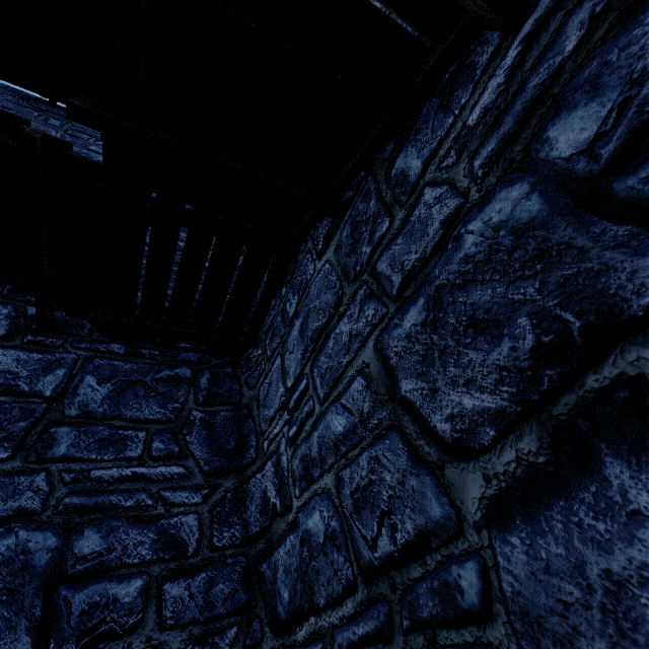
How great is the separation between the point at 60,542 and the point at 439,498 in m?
2.85

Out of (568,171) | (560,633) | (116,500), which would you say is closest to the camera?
(560,633)

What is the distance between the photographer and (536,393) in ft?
3.50

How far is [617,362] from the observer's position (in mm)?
898

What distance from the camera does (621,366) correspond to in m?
0.89

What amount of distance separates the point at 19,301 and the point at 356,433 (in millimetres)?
4214

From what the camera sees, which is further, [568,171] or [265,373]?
[265,373]

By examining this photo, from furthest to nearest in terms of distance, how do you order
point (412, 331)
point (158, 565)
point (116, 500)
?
point (116, 500) → point (158, 565) → point (412, 331)

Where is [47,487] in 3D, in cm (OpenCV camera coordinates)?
(-225, 132, 263)

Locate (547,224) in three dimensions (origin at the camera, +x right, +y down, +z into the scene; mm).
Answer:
(778, -349, 1135)

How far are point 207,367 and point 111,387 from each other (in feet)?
3.50

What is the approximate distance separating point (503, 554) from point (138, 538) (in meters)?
2.81

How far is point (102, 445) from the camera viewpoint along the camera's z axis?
3025 mm

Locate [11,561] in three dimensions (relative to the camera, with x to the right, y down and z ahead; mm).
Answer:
(-2180, 1650, 2262)

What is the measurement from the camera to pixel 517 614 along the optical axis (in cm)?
100

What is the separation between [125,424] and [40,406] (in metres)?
0.74

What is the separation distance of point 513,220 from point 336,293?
4.44 ft

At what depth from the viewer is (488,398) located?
1214 mm

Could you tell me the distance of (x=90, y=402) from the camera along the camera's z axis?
128 inches

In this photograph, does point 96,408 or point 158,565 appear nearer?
point 158,565

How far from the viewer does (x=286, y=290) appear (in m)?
3.43

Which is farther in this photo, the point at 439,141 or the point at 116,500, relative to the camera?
the point at 116,500

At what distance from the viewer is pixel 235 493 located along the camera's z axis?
3141 mm
